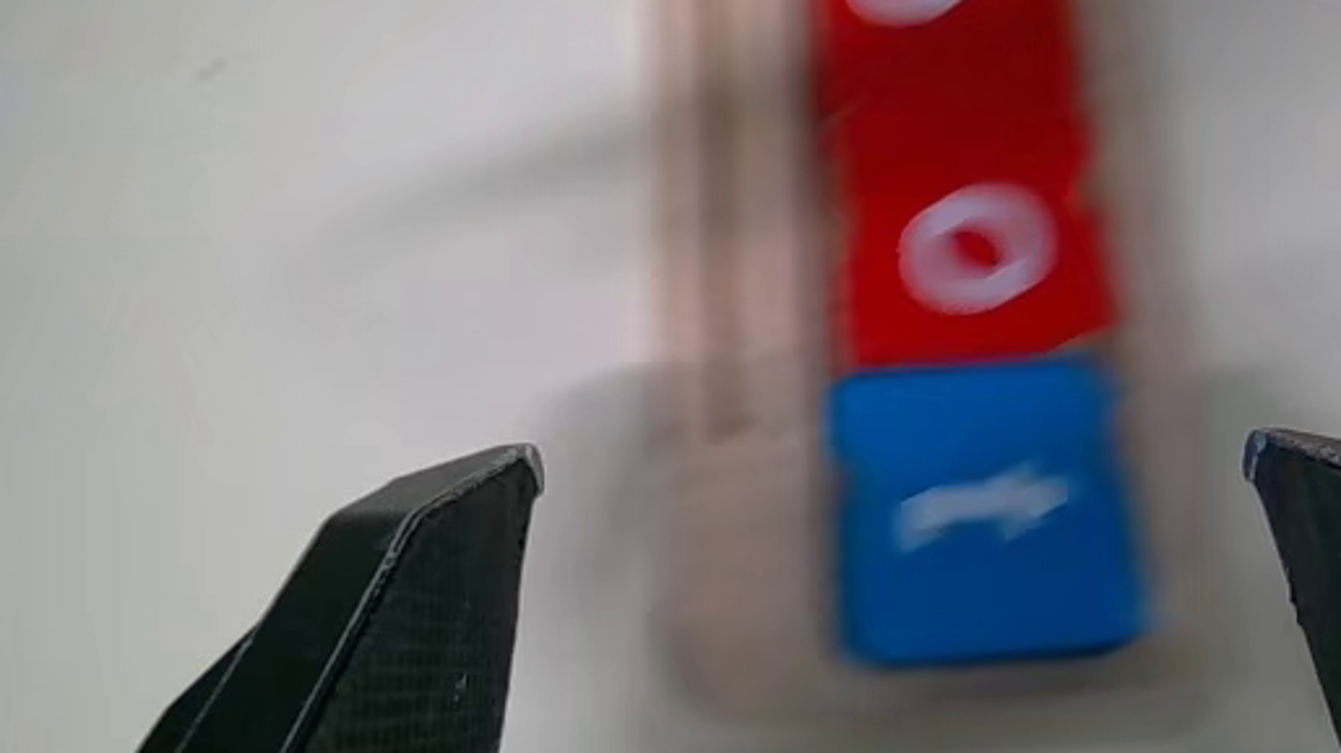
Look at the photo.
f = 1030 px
width of the blue block at (988,540)? Round it. Reply in plain English.
Answer:
It's about 3 centimetres across.
Need depth of the blue block at (988,540) from the camera. Round it. Reply in plain English.
Answer:
Depth: 11 centimetres.
